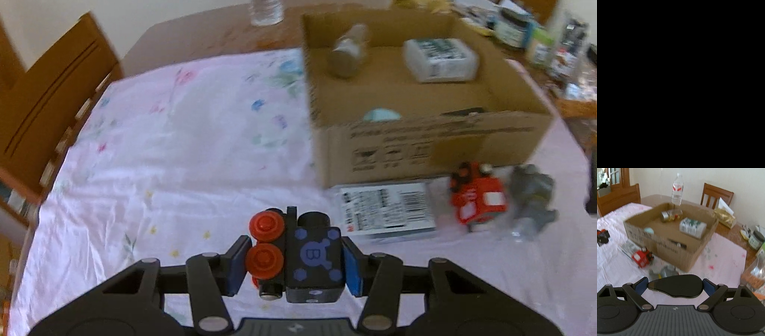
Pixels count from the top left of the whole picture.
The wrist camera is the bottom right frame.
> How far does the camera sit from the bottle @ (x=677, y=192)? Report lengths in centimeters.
49.9 centimeters
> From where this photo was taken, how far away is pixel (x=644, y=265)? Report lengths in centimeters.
23.7 centimeters
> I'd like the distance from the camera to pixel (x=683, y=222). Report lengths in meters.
0.321 meters
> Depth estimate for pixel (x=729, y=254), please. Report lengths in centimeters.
32.2 centimeters
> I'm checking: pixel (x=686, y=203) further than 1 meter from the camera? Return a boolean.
false
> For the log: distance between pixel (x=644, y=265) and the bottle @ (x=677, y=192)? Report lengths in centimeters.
47.7 centimeters
